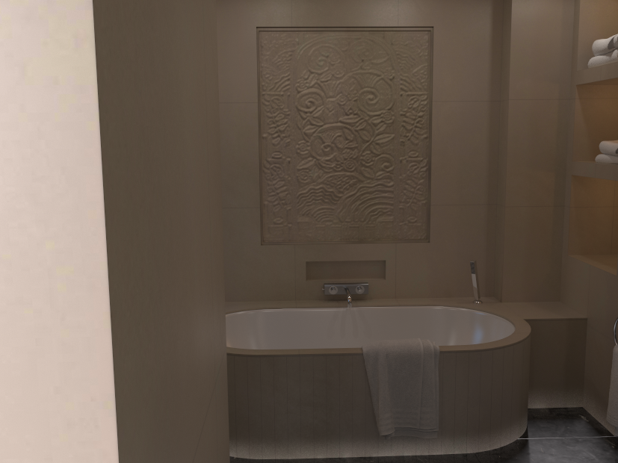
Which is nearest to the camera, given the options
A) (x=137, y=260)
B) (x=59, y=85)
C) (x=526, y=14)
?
(x=59, y=85)

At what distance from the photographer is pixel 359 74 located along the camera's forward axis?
4064 mm

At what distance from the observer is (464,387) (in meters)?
3.23

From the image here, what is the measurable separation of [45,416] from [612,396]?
131 inches

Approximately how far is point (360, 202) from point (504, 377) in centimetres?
142

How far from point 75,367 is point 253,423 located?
2.89 meters

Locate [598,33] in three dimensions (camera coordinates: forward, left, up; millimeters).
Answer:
(3829, -1673, 1143)

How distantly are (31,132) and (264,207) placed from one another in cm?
373

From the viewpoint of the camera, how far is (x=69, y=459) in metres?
0.47

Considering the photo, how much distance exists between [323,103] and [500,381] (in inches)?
76.1

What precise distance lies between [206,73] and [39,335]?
662mm

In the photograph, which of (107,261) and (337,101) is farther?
(337,101)

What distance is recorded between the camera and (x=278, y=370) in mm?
3184

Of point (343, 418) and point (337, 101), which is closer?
point (343, 418)

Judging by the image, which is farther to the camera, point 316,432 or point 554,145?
point 554,145

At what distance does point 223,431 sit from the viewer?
3.97 feet

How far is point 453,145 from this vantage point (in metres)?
4.12

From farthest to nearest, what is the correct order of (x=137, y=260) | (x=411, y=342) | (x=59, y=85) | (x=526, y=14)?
(x=526, y=14), (x=411, y=342), (x=137, y=260), (x=59, y=85)

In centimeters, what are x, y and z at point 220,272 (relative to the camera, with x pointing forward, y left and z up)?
(120, 16, -8)

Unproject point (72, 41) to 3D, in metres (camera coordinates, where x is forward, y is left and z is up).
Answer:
(0.43, 0.15, 0.12)

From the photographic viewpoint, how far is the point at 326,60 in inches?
159

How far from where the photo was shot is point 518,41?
389cm

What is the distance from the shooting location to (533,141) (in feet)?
13.1
